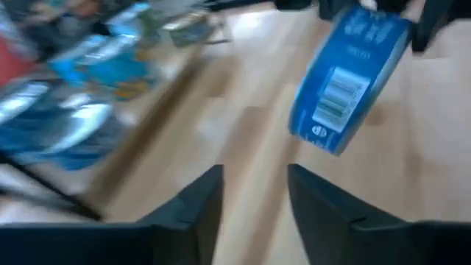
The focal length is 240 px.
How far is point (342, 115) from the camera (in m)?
0.111
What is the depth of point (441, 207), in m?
0.168
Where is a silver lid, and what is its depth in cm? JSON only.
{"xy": [79, 122], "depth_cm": 26.3}
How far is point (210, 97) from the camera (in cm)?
36.4
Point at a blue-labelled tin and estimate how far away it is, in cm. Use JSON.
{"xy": [354, 65], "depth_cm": 10.6}
